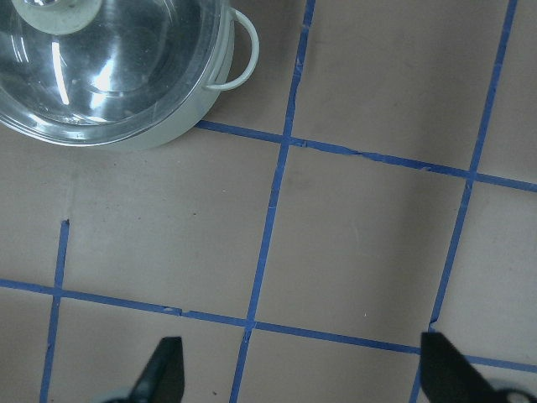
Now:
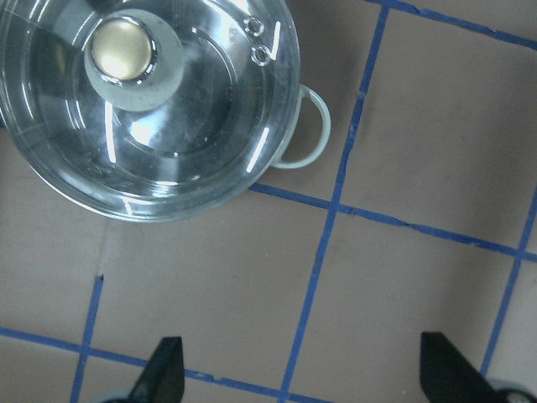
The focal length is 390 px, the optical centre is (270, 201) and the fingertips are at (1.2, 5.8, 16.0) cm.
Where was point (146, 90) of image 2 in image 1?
[69, 13]
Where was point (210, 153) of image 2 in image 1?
[155, 88]
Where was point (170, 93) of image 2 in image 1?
[92, 15]
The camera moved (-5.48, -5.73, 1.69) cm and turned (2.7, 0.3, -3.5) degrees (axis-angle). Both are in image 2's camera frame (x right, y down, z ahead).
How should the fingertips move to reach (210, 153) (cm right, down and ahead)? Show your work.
Match in image 1: (155, 88)
Lens distortion: small
Corrected for the turn = (155, 88) rotated by (-2.7, -0.3, 3.5) degrees = (161, 101)
Shift in y = 101 − 153 = -52 px
Pixels from centre = 101 − 201 = -100 px
Depth = (focal length × move down − pixels from centre × move ahead) ÷ shift = (390 × (-5.73) − (-100) × 1.69) ÷ (-52) = (-2234.7 − (-169)) ÷ (-52) = -2065.7 ÷ (-52) = 39.7 cm
Right of the camera = (x − centre x) × depth ÷ focal length = (210 − 270) × 39.7 ÷ 390 = -6.1 cm
Down from the camera = (y − centre y) × depth ÷ focal length = (153 − 201) × 39.7 ÷ 390 = -4.9 cm
Offset = (right, down, depth) − fingertips = (-6.1, -4.9, 39.7) − (1.2, 5.8, 16.0) = (-7.3, -10.7, 23.7) cm
Would the fingertips close on that exact spot? no
